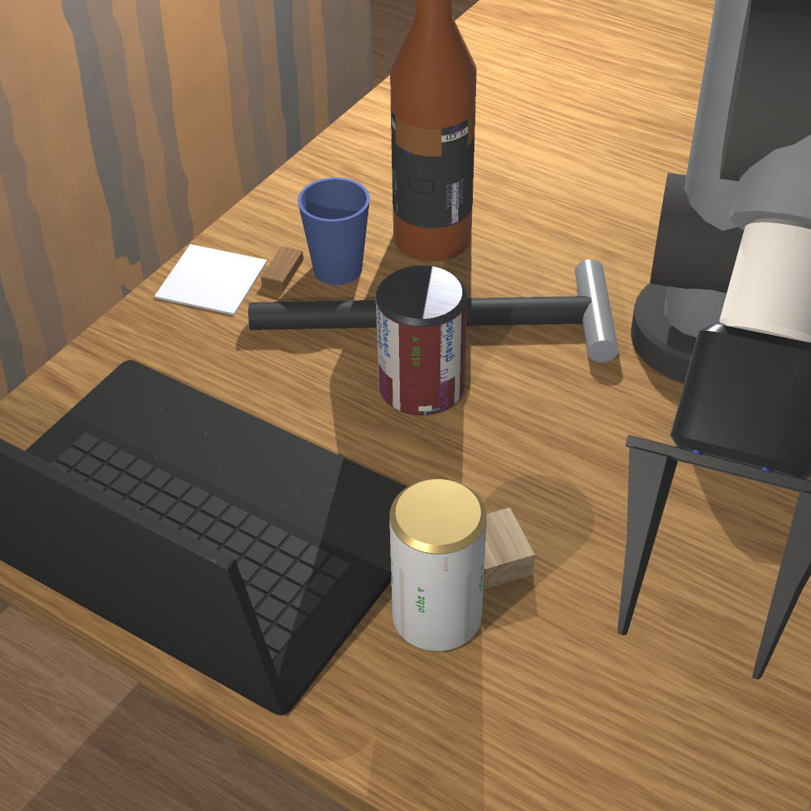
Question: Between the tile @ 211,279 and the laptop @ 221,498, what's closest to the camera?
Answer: The laptop.

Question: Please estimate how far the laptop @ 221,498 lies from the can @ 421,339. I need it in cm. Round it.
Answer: 20 centimetres.

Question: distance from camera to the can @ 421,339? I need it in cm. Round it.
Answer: 109 centimetres.

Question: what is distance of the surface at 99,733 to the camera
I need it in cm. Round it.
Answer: 170 centimetres.

